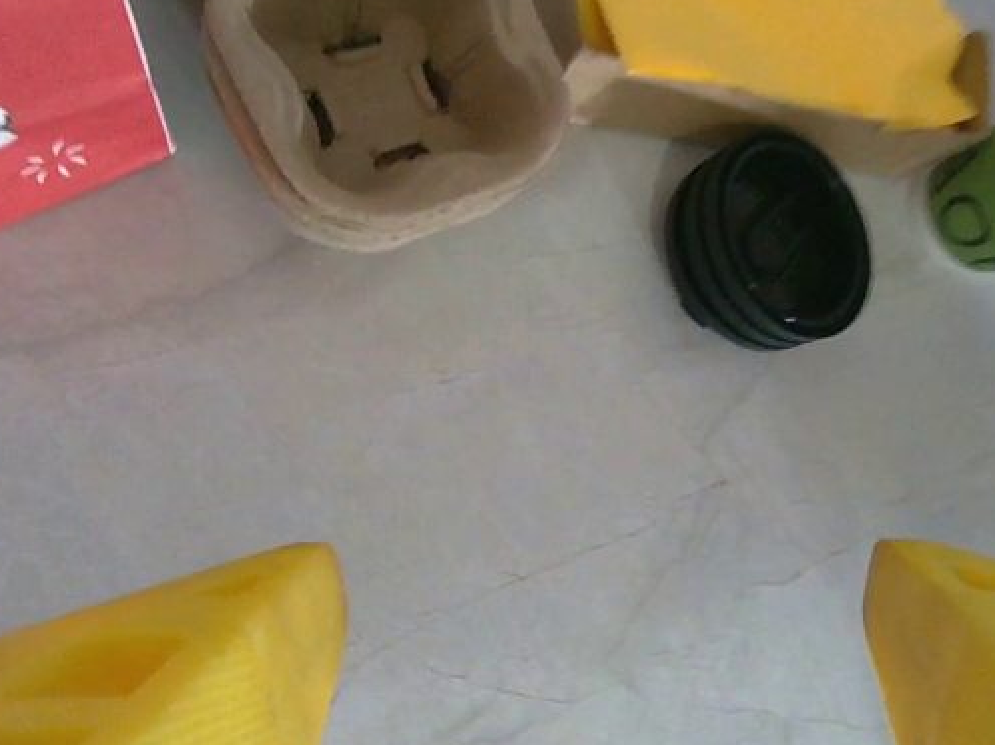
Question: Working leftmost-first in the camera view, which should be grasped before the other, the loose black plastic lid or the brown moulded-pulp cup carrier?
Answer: the brown moulded-pulp cup carrier

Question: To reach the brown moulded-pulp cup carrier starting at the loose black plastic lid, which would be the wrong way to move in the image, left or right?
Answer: right

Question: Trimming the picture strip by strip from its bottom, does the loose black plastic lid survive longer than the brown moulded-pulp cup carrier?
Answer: no

